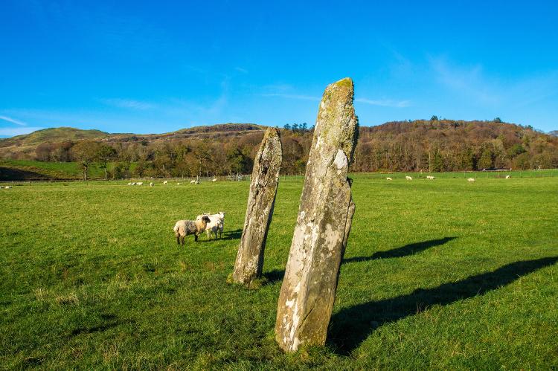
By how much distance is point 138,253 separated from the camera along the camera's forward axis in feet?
58.6

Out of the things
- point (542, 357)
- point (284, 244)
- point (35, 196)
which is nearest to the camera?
point (542, 357)

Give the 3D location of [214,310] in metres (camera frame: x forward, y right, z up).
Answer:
(8.60, -1.60, -3.10)

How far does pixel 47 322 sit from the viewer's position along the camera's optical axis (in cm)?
817

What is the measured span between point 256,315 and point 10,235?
21770 millimetres

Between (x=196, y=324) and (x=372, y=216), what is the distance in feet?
75.3

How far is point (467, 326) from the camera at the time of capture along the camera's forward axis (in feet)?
23.1

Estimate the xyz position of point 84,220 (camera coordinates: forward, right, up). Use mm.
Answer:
(28250, -15859, -2850)

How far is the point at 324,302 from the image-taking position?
248 inches

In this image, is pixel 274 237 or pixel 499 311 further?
pixel 274 237

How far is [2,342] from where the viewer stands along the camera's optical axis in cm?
723

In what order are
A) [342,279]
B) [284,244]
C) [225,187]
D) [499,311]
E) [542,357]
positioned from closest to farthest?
[542,357] → [499,311] → [342,279] → [284,244] → [225,187]

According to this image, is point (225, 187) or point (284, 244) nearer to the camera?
point (284, 244)

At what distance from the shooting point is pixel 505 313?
7.69 metres

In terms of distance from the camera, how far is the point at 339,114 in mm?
6480

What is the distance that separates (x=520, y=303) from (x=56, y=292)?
13.7 m

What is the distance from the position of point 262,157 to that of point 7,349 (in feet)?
26.2

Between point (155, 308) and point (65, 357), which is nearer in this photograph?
point (65, 357)

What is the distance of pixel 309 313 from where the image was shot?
632 centimetres

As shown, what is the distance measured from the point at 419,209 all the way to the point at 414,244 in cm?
1477

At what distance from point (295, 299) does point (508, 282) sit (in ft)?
25.5

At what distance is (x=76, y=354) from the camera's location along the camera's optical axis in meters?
6.55

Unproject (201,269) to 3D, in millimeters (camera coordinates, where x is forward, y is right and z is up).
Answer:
(14773, -3283, -3584)
